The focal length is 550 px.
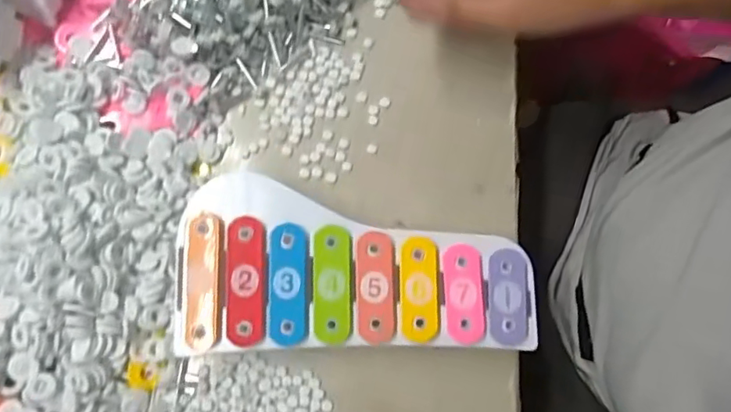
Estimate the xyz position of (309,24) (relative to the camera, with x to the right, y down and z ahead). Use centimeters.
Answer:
(-4.2, -13.6, 41.1)

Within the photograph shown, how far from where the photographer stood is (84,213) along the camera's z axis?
1.178 feet

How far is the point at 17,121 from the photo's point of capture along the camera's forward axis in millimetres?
373

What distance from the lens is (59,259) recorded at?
34.3 cm

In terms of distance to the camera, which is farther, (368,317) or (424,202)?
(424,202)

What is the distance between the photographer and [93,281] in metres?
0.351

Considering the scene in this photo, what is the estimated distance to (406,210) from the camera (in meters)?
0.393

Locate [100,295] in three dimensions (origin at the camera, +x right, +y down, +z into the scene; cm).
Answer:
(-17.0, 5.7, 35.3)

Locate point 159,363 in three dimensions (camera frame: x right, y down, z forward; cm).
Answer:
(-13.7, 10.5, 36.4)

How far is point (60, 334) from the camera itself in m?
0.348

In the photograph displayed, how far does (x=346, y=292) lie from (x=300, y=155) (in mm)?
111

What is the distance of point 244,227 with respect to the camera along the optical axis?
353mm

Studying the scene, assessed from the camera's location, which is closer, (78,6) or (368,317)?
(368,317)

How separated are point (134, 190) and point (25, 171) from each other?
0.233ft

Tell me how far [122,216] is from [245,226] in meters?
0.085

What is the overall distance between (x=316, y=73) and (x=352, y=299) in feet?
0.566

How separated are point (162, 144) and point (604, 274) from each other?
33.5 cm

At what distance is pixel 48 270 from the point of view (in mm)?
339

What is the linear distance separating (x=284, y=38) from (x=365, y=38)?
0.061 metres

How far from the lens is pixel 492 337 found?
0.342 meters
